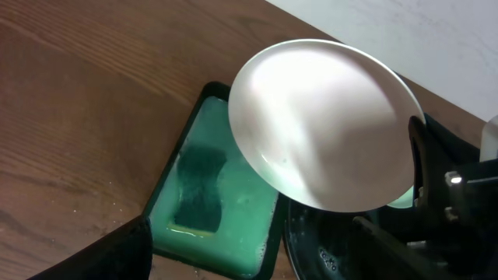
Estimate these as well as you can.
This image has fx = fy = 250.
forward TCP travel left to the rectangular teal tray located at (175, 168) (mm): 247
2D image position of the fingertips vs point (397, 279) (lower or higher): higher
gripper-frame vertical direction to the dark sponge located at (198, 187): down
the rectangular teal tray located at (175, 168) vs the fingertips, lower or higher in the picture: higher
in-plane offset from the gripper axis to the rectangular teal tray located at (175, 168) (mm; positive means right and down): [-111, 130]
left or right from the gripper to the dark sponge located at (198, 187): left
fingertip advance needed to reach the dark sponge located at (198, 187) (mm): 236
